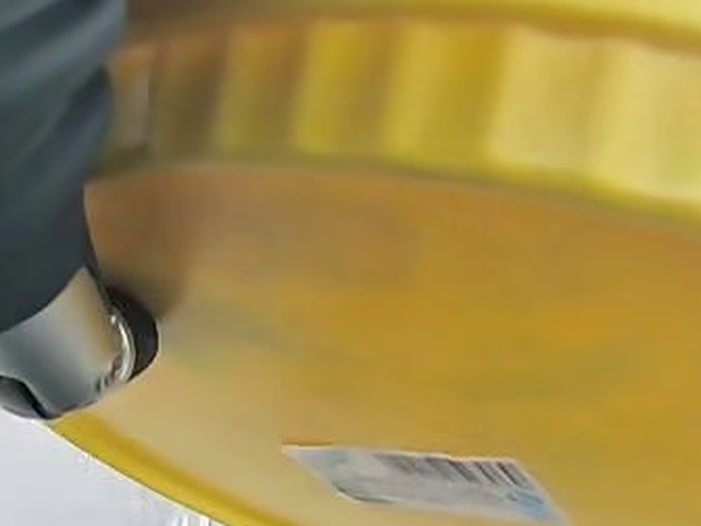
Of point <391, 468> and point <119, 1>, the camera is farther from point <391, 468>.
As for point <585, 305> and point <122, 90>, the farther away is point <585, 305>.
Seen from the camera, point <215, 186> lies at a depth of 8.4 cm.
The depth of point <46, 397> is 8.8 cm.
